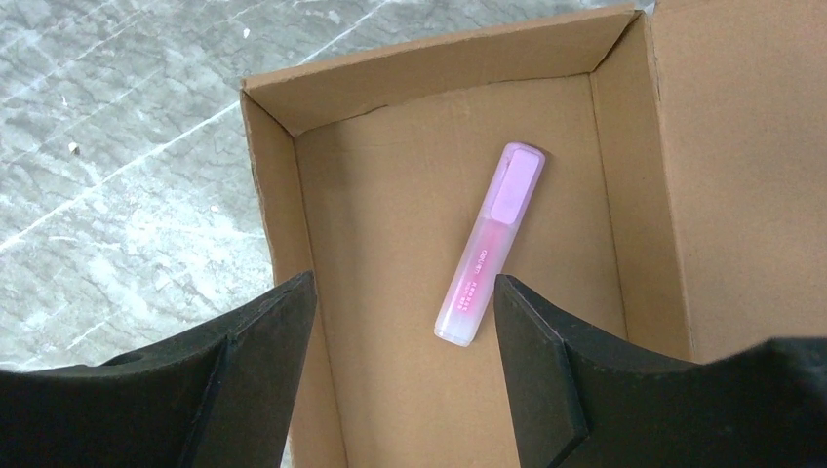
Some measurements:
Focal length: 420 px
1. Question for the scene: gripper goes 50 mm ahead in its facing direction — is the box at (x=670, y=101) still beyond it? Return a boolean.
True
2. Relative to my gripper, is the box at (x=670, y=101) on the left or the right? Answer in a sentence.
The lateral correction needed for the box at (x=670, y=101) is to the right.
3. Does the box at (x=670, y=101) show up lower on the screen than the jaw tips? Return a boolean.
False.
